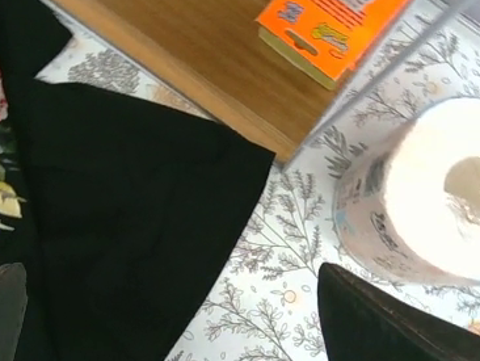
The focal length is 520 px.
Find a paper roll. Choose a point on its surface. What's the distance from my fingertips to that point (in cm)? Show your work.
Where the fingertips would meet: at (170, 275), depth ≈ 14.9 cm
Paper roll: at (468, 191), depth ≈ 29.2 cm
Ahead = object depth − fingertip depth = 29.2 − 14.9 = 14.3 cm
Right of the fingertips ≈ 16.9 cm
Down from the fingertips ≈ -3.0 cm
Straight-line distance = √(ahead² + right² + down²) = √(14.3² + 16.9² + (-3.0)²) = 22.3 cm
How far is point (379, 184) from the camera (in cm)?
30.1
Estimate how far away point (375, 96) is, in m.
0.408
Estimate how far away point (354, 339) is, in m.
0.117
